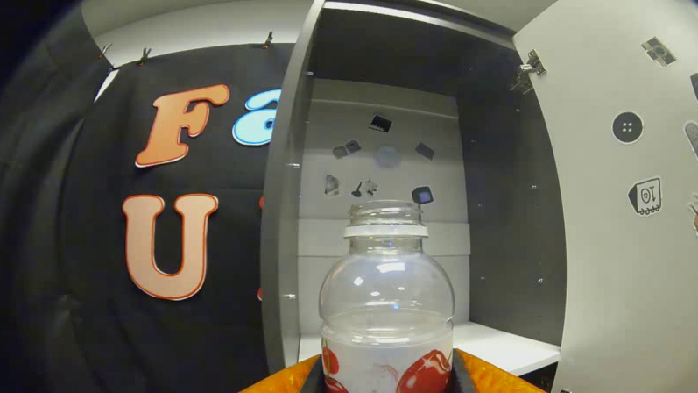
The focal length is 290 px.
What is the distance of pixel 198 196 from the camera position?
0.632 metres

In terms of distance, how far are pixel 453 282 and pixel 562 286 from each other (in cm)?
24.3

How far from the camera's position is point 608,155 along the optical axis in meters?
0.213

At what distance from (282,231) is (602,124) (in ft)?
1.233

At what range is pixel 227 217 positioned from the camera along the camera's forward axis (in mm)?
622

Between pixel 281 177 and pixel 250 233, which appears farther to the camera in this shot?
pixel 250 233

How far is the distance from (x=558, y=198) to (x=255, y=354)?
0.694m

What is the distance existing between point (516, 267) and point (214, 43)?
49.25 inches

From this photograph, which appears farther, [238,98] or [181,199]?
[238,98]

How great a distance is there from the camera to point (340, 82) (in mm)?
605

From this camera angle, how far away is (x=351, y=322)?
9.8 cm

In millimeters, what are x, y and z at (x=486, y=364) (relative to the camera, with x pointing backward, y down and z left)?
(-95, 87, -62)

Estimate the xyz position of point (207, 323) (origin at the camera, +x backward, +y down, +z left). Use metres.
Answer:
(-0.538, 0.321, 0.349)

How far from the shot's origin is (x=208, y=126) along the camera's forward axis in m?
0.712

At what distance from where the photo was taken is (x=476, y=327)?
1.363 feet

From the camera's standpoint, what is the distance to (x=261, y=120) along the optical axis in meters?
0.736

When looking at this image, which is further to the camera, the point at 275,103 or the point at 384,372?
the point at 275,103

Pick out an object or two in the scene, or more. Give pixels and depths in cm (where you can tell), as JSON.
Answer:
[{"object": "clear bottle", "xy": [387, 330]}, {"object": "white door", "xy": [659, 259]}, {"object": "open grey cabinet", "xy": [387, 137], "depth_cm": 57.2}]
